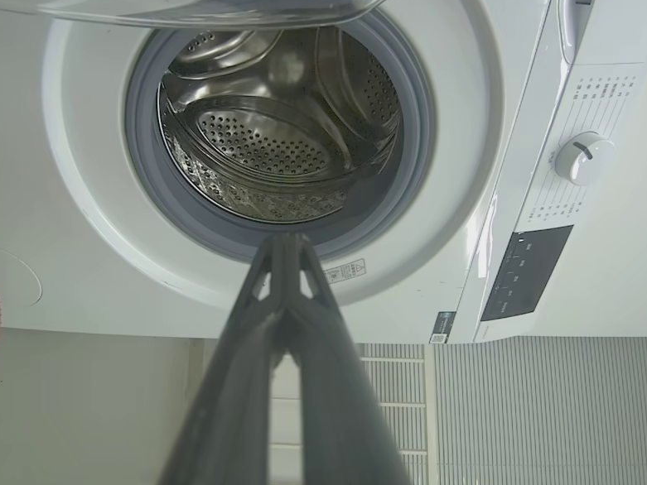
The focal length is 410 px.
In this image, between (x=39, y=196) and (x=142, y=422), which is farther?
(x=142, y=422)

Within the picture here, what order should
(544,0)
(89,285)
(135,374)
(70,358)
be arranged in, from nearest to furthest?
(544,0) → (89,285) → (70,358) → (135,374)

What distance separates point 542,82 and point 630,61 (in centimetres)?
9.0

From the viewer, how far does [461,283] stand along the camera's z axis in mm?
558

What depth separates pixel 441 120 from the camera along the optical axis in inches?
17.24

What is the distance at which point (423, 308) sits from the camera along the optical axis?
0.58m

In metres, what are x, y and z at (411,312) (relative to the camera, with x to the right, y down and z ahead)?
(0.122, 0.097, 0.586)

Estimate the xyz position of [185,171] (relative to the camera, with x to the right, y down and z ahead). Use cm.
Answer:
(-17.9, -9.2, 51.5)

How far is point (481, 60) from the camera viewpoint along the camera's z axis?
1.310 feet

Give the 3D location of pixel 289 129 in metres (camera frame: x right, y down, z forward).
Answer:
(-0.069, -0.230, 0.814)

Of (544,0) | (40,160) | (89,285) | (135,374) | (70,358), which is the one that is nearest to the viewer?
(544,0)

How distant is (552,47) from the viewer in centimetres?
38.7

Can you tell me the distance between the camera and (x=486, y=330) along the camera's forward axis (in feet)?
2.04

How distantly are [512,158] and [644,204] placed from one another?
0.733 feet

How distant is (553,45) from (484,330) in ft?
1.29

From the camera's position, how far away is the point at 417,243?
0.53 m

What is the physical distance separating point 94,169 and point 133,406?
0.97 meters

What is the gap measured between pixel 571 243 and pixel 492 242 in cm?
12.2

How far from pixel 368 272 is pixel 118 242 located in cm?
33.4

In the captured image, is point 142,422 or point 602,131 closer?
point 602,131

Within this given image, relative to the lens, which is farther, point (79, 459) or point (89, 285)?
point (79, 459)

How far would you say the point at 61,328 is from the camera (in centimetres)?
60.9

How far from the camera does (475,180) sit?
477 millimetres
